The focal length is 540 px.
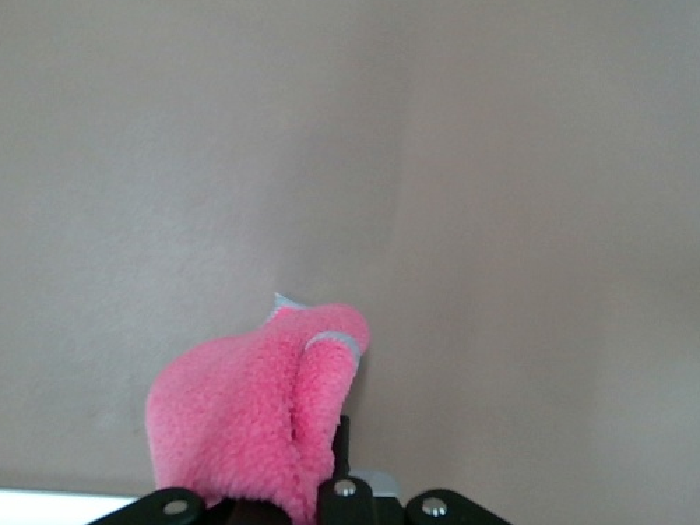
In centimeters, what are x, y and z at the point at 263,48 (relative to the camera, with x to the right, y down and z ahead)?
(-7.0, -17.3, 42.9)

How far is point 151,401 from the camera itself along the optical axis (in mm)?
151

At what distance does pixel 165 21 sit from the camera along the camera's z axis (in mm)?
416

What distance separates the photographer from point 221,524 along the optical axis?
112 mm

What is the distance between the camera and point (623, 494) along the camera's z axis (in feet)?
1.431

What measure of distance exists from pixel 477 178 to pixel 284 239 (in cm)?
17.0

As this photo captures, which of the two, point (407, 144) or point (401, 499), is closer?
point (401, 499)

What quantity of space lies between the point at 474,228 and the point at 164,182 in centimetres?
24.6

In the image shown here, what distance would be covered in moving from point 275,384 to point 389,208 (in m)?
0.305

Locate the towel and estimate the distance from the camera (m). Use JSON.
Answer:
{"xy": [253, 416], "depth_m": 0.131}

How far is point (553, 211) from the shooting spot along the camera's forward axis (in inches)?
18.11

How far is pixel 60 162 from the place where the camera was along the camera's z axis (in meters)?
0.387

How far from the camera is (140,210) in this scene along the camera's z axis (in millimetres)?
393

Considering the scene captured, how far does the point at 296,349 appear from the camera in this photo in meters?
0.151

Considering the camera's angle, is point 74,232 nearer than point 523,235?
Yes

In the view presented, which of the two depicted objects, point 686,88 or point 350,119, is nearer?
point 350,119

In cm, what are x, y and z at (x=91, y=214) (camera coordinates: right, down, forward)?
(-18.5, -3.5, 38.6)

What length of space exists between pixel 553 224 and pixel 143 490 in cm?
37.5
